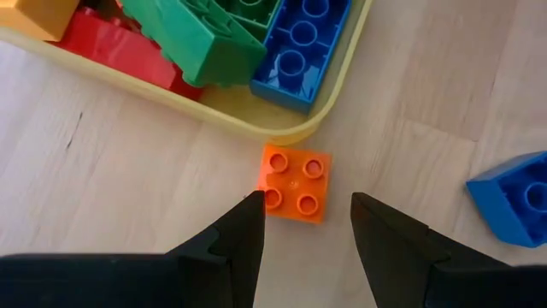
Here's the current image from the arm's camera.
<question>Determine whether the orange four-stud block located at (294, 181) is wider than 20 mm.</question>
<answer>yes</answer>
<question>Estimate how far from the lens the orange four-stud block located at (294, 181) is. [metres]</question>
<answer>0.12 m</answer>
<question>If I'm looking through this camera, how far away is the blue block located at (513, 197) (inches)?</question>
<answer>5 in</answer>
